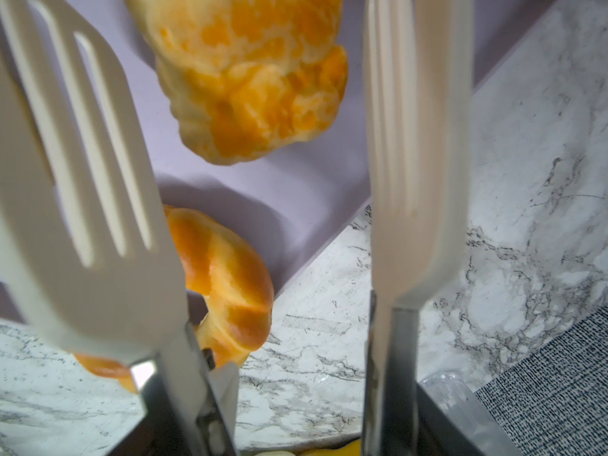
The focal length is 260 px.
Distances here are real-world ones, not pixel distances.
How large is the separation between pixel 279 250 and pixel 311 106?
0.294ft

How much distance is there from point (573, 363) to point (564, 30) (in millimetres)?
393

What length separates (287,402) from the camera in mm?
251

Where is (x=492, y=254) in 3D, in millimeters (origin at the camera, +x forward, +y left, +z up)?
(202, -145, -19)

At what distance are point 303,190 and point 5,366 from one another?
211 millimetres

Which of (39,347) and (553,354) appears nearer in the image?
(39,347)

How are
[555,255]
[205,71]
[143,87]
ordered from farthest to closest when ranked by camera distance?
1. [555,255]
2. [143,87]
3. [205,71]

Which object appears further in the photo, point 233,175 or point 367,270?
point 367,270

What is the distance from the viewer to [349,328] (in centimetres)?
21.2

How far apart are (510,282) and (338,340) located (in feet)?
0.513

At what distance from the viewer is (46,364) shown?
16.3 centimetres

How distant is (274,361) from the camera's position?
0.214m

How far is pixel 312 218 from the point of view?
0.144 meters

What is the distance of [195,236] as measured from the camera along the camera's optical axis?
11.3 centimetres

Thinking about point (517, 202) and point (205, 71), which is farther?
point (517, 202)

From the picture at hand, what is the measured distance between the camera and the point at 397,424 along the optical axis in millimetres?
63

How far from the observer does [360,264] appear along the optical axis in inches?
6.95

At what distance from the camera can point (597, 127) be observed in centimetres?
15.9

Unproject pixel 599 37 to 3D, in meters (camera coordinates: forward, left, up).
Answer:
(0.130, -0.149, 0.090)

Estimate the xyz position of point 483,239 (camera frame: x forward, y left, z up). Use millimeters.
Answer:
(190, -131, -8)

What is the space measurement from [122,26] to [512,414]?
0.534 meters

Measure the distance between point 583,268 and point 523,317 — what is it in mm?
65

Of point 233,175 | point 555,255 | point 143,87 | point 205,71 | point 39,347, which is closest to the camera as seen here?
point 205,71
